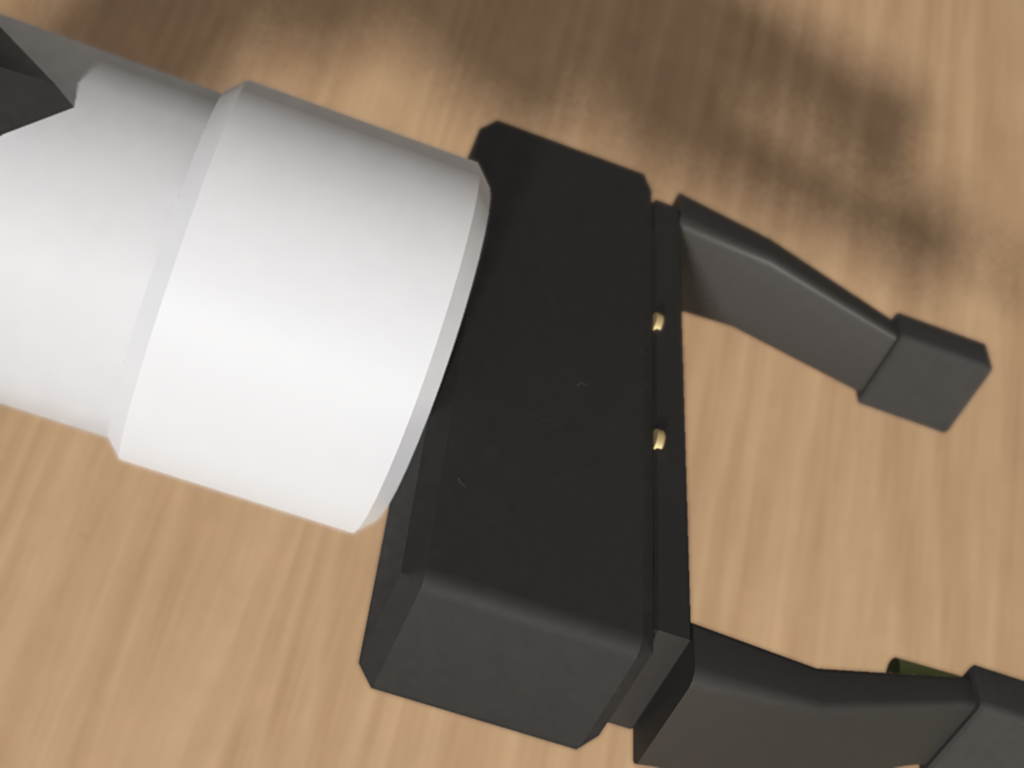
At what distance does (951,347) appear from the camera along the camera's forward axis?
12.78 inches

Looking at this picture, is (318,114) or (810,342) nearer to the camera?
(318,114)

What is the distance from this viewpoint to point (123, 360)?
24.2cm

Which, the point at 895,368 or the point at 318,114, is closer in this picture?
the point at 318,114

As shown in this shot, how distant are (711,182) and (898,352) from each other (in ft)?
0.743

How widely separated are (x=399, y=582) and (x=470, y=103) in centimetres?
36.7

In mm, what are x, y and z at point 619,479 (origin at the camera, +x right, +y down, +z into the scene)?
(17, 15, 248)

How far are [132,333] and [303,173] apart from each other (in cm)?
3.6

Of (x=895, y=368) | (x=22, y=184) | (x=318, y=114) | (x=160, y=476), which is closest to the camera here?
(x=22, y=184)

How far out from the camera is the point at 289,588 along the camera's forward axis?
46.3cm

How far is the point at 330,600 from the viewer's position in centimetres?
46.0

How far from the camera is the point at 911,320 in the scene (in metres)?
0.327

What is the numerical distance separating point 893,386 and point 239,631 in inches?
8.50

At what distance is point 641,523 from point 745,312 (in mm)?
103

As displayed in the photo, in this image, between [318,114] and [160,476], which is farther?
[160,476]

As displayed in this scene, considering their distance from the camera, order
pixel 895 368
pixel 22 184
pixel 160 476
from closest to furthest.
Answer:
pixel 22 184 → pixel 895 368 → pixel 160 476

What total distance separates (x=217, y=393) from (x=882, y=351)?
0.489 ft

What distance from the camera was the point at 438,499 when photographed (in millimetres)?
229

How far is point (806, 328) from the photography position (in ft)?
1.083

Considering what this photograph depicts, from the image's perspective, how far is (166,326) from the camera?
237 mm

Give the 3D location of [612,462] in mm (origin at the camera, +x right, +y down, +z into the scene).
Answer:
(16, 13, 250)

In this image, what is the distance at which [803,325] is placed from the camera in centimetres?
33.0

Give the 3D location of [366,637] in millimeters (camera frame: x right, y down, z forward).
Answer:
(-22, 38, 232)
